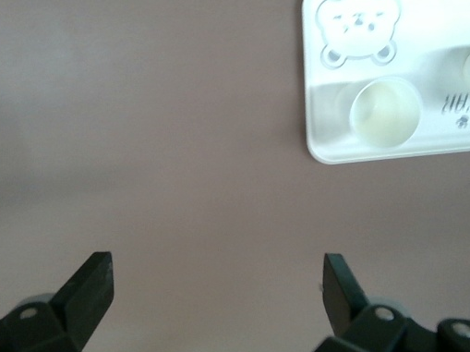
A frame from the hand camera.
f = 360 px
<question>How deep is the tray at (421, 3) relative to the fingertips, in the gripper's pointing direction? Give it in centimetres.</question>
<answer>About 28.0 centimetres</answer>
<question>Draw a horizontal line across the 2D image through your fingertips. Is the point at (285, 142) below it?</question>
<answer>No</answer>
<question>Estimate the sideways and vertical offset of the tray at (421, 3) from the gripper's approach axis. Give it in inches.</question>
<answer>8.9 inches to the right, 7.8 inches up</answer>
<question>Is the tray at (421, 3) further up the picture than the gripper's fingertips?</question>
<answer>Yes</answer>
